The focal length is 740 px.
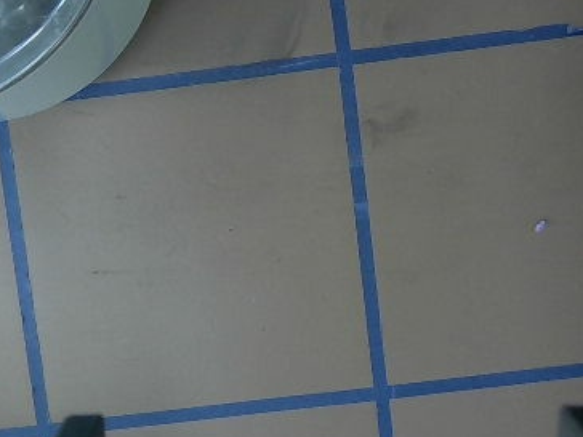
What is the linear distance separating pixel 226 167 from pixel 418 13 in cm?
16.9

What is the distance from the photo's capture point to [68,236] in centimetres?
52.5

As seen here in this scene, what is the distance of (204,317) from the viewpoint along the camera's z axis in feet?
1.755

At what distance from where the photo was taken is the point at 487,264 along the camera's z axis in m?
0.527

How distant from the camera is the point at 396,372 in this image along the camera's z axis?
1.775 feet

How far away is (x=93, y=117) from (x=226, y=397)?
0.725 feet

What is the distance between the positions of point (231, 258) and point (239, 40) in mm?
153

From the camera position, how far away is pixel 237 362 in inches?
21.28

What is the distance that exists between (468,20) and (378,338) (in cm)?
23.1

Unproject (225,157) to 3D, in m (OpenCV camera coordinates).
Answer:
(-0.046, -0.043, 0.514)

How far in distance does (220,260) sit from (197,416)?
0.116 metres

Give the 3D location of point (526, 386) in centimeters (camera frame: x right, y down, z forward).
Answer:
(16.6, 11.9, 54.3)

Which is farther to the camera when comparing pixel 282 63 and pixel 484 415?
pixel 484 415

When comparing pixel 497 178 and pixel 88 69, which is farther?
pixel 497 178

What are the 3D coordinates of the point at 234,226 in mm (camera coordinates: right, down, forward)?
(-40, 5, 523)

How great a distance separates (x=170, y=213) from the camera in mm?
522

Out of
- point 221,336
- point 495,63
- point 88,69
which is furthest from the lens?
point 221,336

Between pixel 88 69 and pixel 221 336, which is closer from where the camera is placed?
pixel 88 69

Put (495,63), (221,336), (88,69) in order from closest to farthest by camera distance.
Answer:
1. (88,69)
2. (495,63)
3. (221,336)

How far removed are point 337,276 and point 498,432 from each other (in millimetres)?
162

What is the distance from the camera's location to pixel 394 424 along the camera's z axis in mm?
548

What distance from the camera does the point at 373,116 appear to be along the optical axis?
509 millimetres

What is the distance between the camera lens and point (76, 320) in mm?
536
